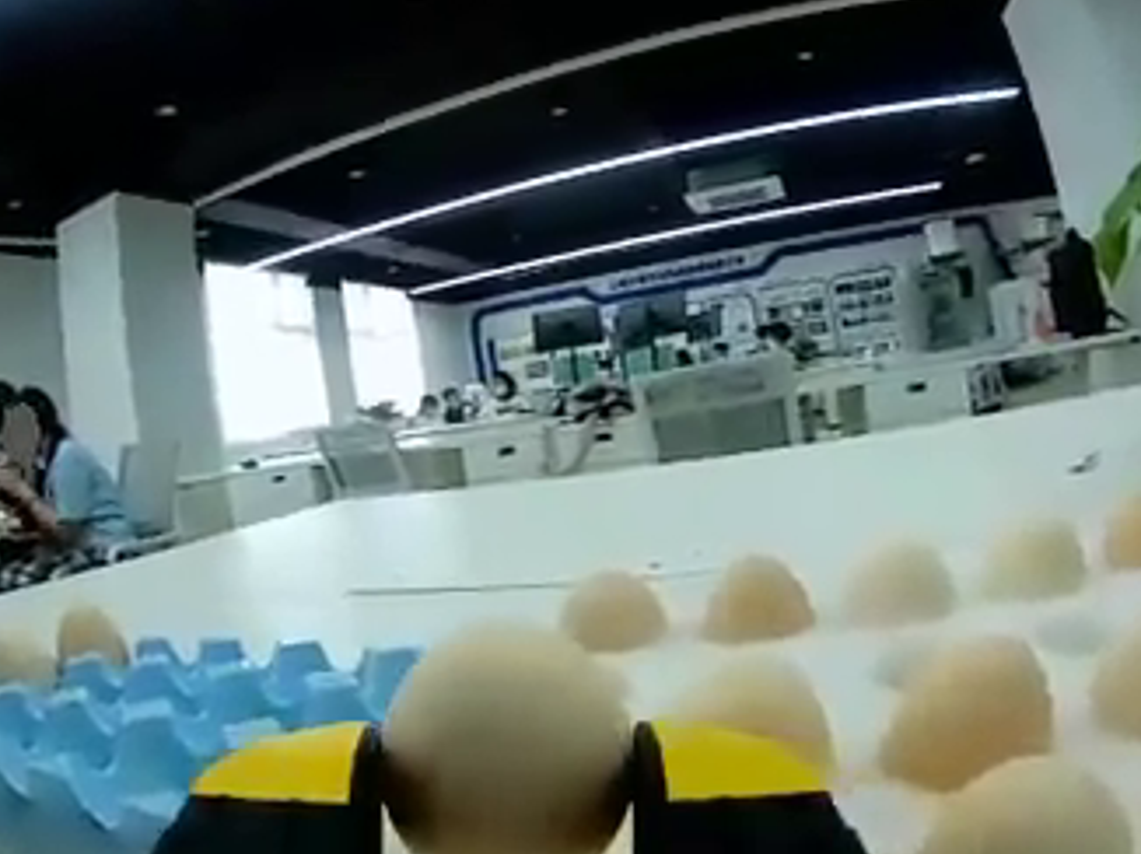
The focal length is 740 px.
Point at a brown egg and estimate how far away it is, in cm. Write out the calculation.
Position in the image: (610, 610)
Edges: (561, 610), (663, 610)
Size in the image = 663 - 561 = 102 px
Physical size ≈ 3.7 cm
Depth = focal length × physical size / size in the image = 740 × 3.7 / 102 = 26.8 cm
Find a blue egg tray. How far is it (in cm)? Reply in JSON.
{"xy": [141, 750], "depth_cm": 19.5}
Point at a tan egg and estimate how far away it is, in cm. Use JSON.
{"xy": [509, 726], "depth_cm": 9.6}
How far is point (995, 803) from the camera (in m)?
0.08
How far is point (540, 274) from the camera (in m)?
5.43
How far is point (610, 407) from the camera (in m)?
2.80
